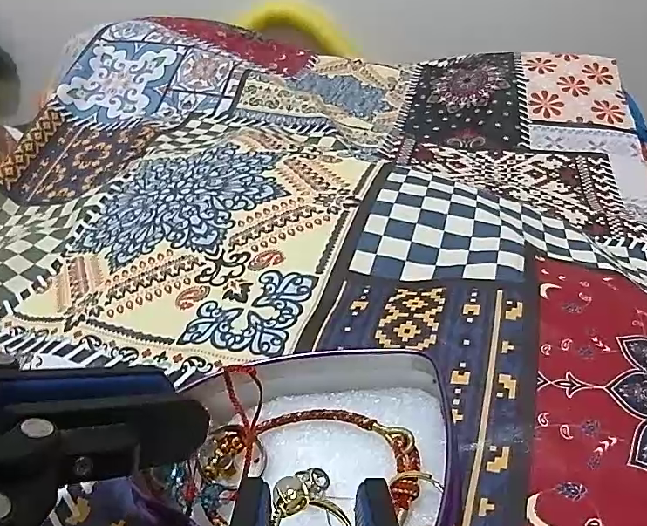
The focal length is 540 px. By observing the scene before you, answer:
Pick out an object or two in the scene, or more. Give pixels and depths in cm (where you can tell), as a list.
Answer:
- red braided bracelet (330, 418)
- thin red cord (239, 399)
- purple-rimmed jewelry box (439, 399): 15.5 cm

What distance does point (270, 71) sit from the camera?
2.075ft

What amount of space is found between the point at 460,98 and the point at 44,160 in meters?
0.476

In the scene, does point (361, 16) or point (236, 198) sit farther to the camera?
point (361, 16)

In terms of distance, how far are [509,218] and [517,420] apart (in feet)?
0.520

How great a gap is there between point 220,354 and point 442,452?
0.115m

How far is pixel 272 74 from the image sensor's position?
0.621m

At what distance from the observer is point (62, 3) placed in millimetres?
1348

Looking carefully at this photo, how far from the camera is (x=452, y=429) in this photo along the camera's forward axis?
0.142 metres

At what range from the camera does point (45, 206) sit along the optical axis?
1.503 feet

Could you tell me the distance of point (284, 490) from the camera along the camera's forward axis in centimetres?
14.6

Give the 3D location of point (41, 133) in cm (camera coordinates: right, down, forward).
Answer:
(-29.5, -15.0, 50.9)

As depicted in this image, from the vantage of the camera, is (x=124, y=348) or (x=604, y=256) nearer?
(x=124, y=348)

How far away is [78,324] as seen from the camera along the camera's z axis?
9.69 inches

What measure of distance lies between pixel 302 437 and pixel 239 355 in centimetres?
7.2

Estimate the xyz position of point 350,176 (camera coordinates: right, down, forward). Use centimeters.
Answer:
(1.7, -5.3, 32.7)

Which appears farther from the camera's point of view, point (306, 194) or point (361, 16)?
point (361, 16)

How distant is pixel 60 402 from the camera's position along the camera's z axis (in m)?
0.108
